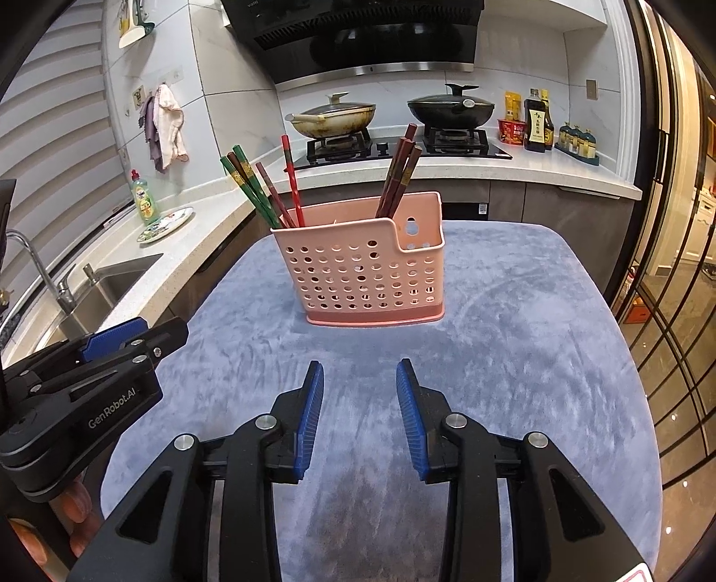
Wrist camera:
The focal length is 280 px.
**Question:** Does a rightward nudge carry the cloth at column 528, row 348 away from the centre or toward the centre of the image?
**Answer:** Away from the centre.

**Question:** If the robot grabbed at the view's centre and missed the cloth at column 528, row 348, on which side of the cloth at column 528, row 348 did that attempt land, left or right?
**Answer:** Left.

